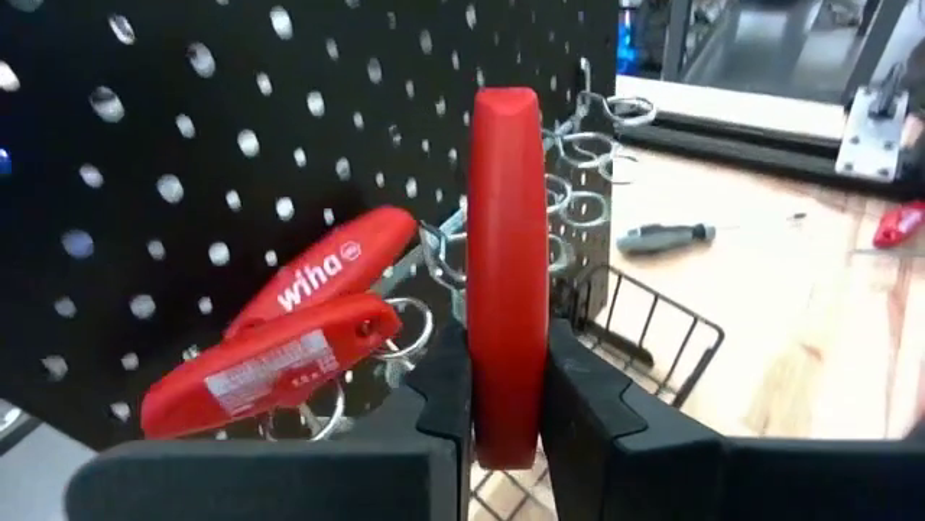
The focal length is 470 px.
Question: Is the red T-handled key at pixel 270,363 small enough across to fit a 42 mm opening? Reply YES or NO.
Answer: YES.

Question: I need to know which of the red T-handled key at pixel 270,363 and the red handle at pixel 506,240 is farther from the camera.
Answer: The red T-handled key.

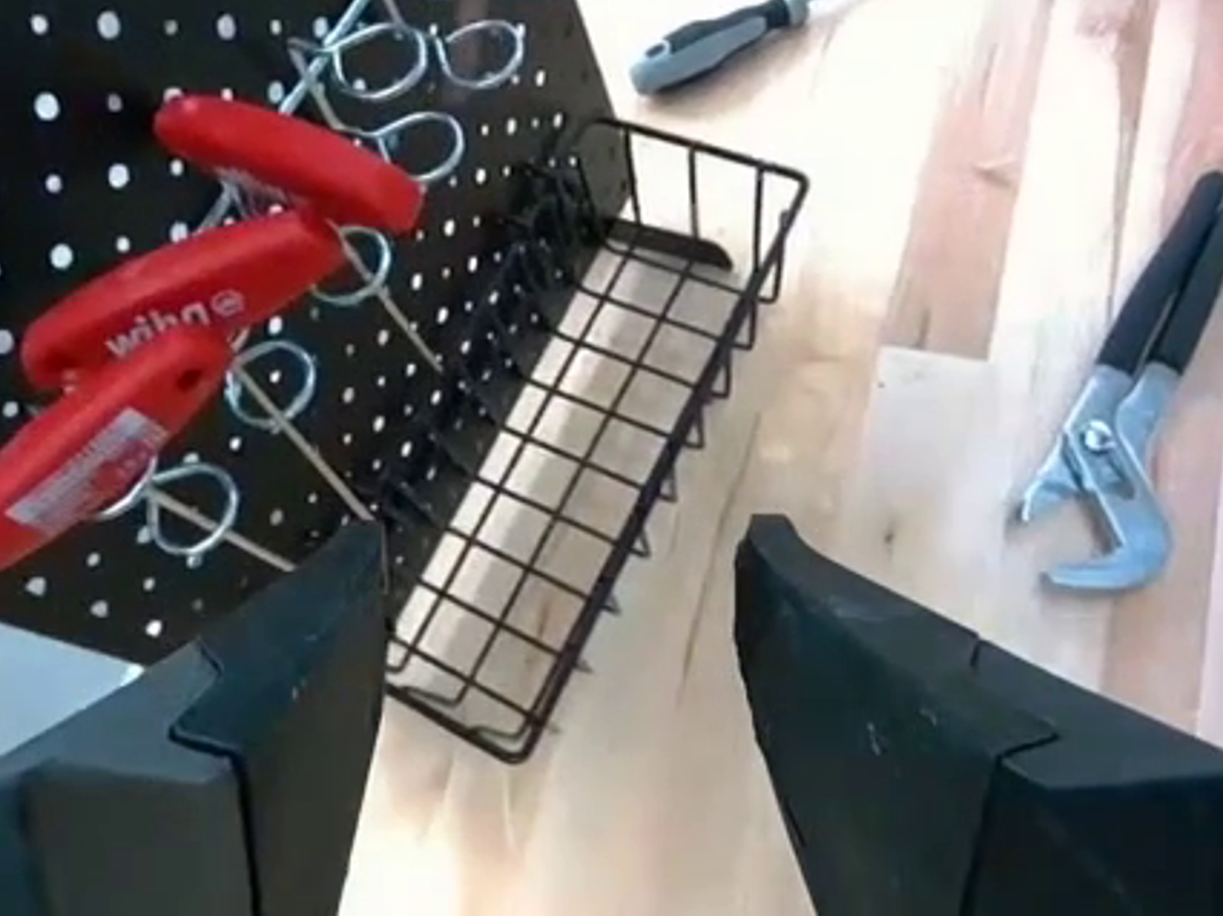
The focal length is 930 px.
Question: I need to know which of the red handle at pixel 231,274 and the pliers at pixel 1098,458 is farther from the camera.
Answer: The pliers.

